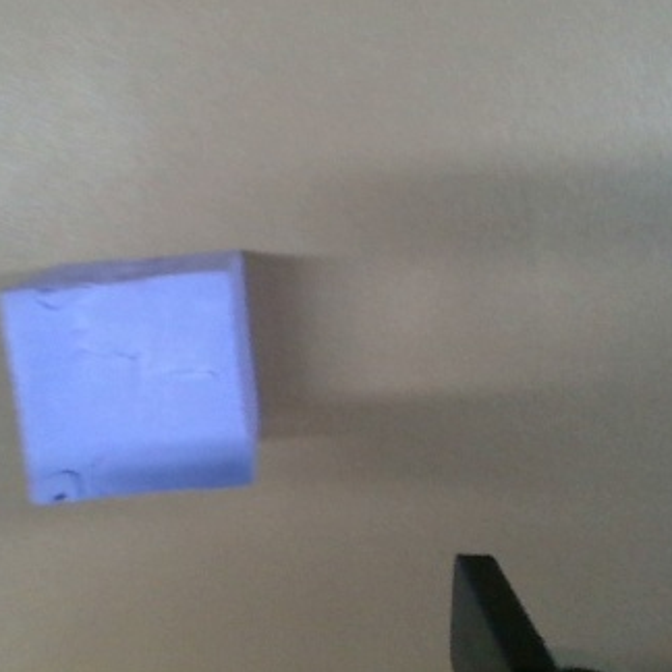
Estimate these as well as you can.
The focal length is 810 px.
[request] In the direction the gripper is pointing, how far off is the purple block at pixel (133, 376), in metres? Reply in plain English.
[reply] Close to 0.054m.
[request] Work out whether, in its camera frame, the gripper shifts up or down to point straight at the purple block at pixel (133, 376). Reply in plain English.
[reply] That's a move up.
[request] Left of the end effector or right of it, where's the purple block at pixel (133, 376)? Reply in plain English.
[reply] Left, I think.
